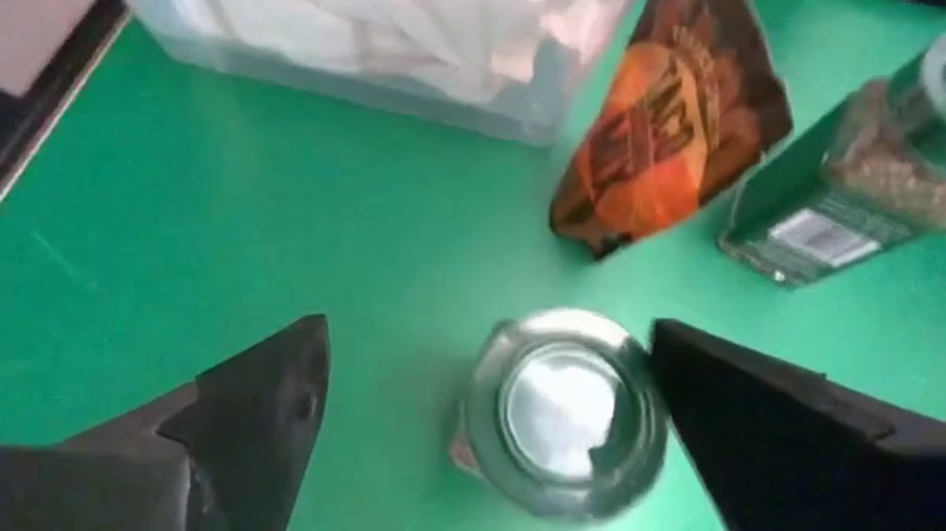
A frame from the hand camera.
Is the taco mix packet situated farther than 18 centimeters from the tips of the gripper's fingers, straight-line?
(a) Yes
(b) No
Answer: b
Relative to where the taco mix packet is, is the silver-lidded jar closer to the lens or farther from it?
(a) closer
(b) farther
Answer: a
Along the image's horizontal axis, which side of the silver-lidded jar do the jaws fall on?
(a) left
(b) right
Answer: a
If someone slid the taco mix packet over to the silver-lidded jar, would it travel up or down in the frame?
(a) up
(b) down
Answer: b
